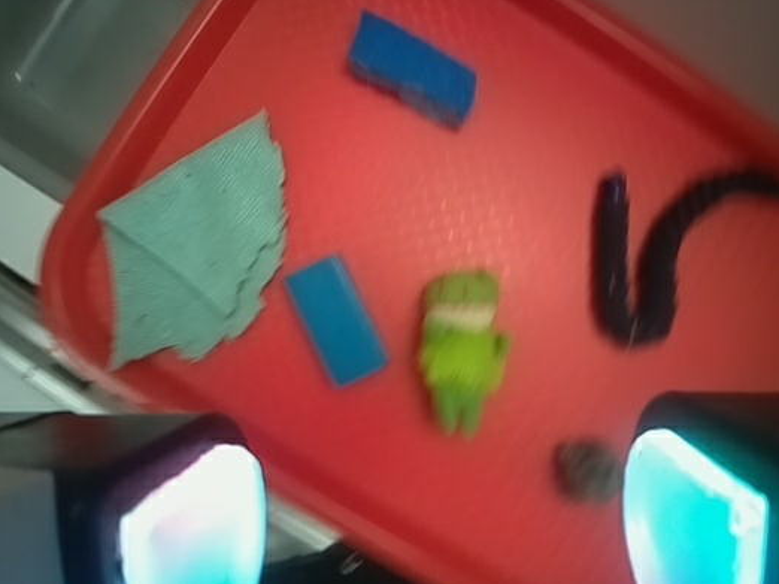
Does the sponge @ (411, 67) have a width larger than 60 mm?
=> No.
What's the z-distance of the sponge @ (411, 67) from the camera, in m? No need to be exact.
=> Around 0.28 m.
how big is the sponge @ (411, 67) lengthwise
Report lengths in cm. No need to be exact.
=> Around 8 cm.
